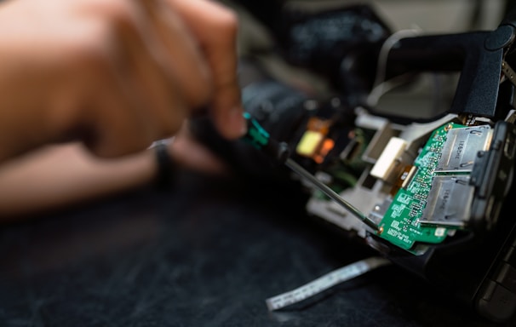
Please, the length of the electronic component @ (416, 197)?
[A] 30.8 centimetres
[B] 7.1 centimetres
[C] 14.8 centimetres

B

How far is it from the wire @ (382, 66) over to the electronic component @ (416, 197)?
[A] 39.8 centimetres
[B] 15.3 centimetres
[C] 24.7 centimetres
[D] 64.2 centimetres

B

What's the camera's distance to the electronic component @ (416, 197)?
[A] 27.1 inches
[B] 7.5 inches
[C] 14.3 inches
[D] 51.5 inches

C

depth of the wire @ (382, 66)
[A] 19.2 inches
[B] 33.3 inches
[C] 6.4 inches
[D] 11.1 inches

A

